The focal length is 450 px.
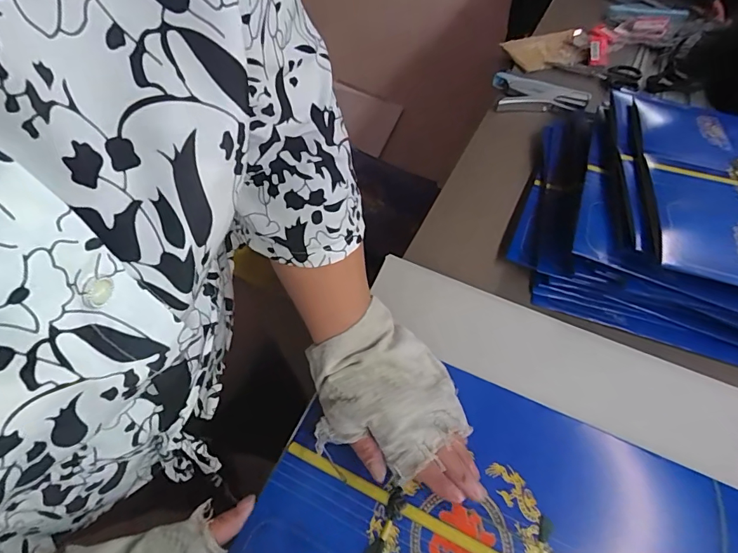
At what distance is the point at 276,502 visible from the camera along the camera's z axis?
1.251 ft

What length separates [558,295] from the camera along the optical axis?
20.76 inches

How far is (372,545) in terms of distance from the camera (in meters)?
0.364

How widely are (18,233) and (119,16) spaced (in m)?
0.078

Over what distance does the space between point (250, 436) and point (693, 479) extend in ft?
1.744

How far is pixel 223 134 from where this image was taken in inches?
6.93

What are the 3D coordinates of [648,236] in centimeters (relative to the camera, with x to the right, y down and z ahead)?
(27.7, -4.0, 44.6)

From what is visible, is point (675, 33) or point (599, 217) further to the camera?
point (675, 33)

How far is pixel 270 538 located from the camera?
14.33 inches

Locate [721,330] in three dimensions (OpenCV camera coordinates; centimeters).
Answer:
(38.2, 5.9, 48.7)

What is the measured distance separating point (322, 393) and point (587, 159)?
439 mm

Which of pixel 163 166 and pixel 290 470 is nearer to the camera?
pixel 163 166

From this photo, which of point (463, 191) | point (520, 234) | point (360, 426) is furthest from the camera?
point (463, 191)

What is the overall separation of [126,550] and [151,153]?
0.307m

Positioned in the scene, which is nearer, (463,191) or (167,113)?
(167,113)

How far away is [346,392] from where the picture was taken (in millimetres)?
392

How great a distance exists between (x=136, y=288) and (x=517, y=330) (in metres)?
0.400

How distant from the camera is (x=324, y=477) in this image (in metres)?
0.395

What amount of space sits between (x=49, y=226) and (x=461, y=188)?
1.899 ft

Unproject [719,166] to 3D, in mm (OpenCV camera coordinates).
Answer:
(409, -128, 525)

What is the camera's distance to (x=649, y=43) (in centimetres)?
83.1

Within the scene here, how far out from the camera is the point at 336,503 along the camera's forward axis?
382mm

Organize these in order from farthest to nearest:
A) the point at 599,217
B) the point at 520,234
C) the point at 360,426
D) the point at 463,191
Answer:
the point at 463,191 → the point at 520,234 → the point at 599,217 → the point at 360,426
